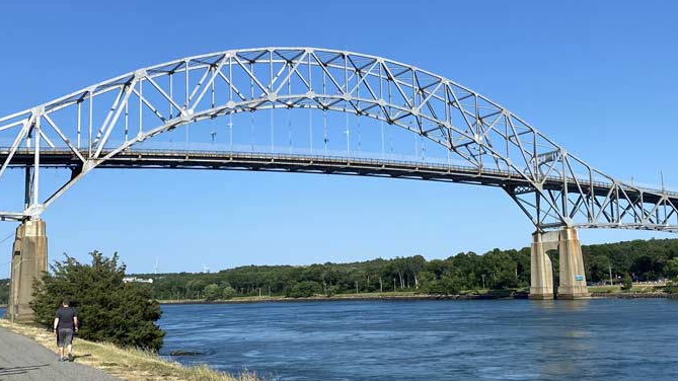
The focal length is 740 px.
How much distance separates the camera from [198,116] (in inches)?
2935

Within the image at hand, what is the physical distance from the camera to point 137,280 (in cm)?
4068

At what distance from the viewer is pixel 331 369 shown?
32113mm

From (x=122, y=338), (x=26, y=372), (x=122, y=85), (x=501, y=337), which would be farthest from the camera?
(x=122, y=85)

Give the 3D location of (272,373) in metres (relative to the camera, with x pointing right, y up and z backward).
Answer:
(-2.78, -7.63, -30.95)

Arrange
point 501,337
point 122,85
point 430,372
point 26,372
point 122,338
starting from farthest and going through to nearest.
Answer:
point 122,85, point 501,337, point 122,338, point 430,372, point 26,372

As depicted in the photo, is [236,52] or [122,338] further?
[236,52]

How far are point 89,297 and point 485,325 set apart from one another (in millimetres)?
35014

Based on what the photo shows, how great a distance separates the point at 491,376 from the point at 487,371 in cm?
166

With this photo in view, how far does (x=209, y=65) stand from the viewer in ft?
251

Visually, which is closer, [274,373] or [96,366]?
[96,366]

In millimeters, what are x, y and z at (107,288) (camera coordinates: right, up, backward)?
(-11216, -4768, -36473)

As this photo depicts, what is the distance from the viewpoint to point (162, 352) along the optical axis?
43344mm

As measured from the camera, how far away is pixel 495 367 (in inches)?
1229

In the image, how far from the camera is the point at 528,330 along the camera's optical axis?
51703 millimetres

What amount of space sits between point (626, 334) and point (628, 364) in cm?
1608

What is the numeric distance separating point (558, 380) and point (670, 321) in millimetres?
35427

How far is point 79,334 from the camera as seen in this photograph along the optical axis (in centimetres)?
3436

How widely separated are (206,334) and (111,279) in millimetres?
26170

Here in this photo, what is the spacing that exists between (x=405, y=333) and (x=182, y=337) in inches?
692

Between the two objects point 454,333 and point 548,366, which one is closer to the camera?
point 548,366

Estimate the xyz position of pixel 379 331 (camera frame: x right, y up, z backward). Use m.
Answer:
(3.19, -11.08, -57.98)

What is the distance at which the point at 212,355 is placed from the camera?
41181 millimetres
